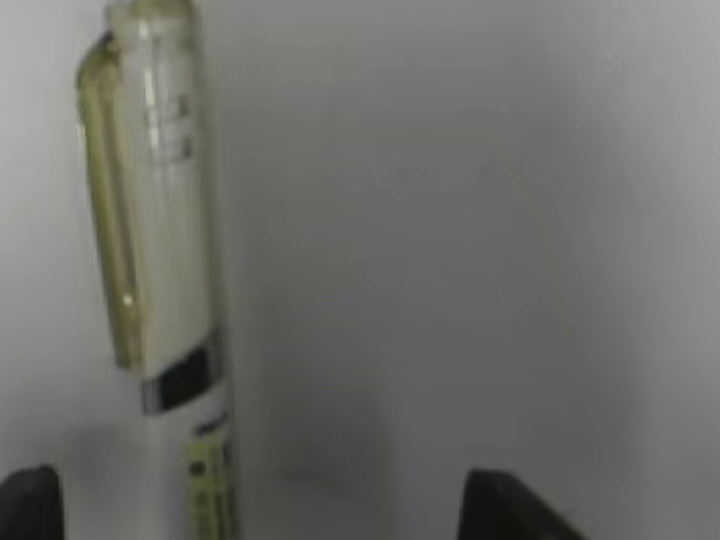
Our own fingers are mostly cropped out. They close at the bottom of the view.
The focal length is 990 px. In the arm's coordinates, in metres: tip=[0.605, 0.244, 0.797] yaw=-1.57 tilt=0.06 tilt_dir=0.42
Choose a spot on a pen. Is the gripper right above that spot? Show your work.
Pen: pixel (176, 354)
Going straight down, the gripper lands at: (255, 460)
Gap right in the picture ≈ -0.011 m
Gap up in the picture ≈ 0.018 m
Picture right, in the arm's axes = (cos(yaw), sin(yaw)) = (cos(-1.57), sin(-1.57)) = (0.001, -1.000)
Picture up, in the arm's axes = (-sin(yaw), cos(yaw)) = (1.000, 0.001)
Move = gap right × picture right + gap up × picture up = -0.011 × (0.001, -1.000) + 0.018 × (1.000, 0.001) = (0.018, 0.011) m
Target = tip + move = (0.605, 0.244) + (0.018, 0.011) = (0.623, 0.255) m
Distance to move = √(0.018² + 0.011²) = 0.021 m
Lined up (within 0.02 m)? 0.021 ≥ 0.02, so no
